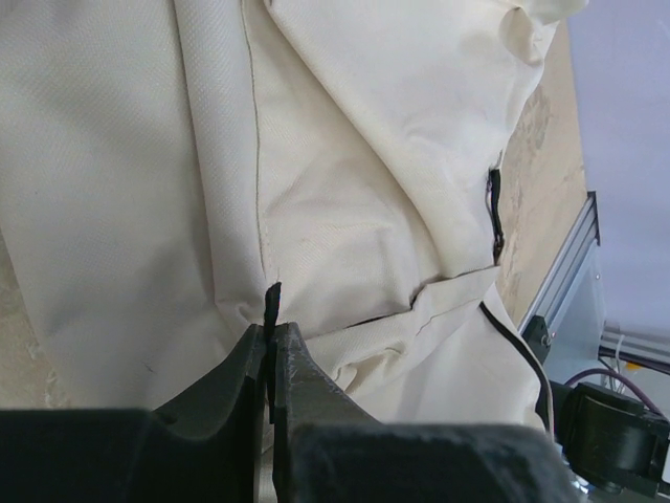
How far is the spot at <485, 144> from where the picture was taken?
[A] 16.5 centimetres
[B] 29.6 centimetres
[B]
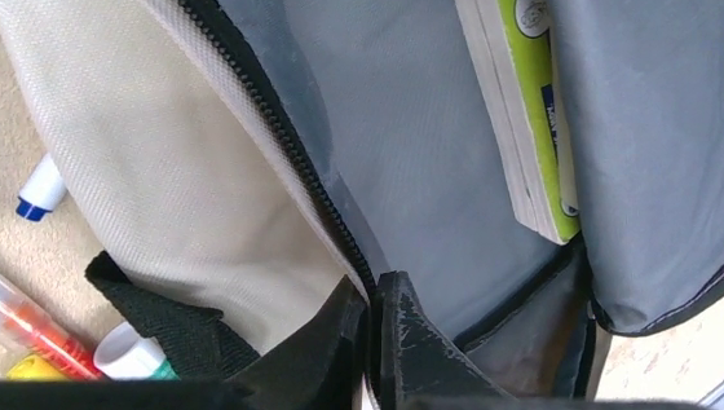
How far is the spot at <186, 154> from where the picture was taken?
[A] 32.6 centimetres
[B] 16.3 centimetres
[B]
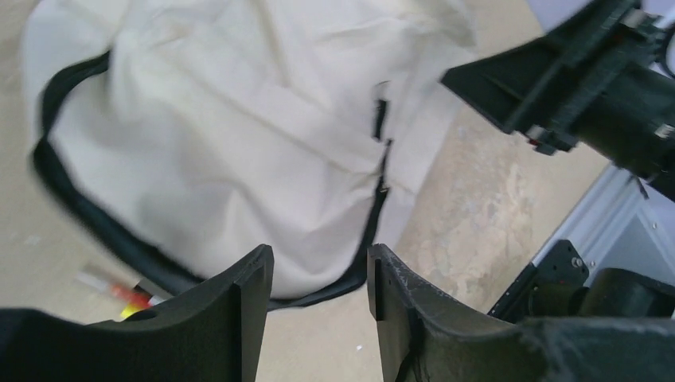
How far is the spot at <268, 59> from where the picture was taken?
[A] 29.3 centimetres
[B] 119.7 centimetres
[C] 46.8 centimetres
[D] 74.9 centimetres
[A]
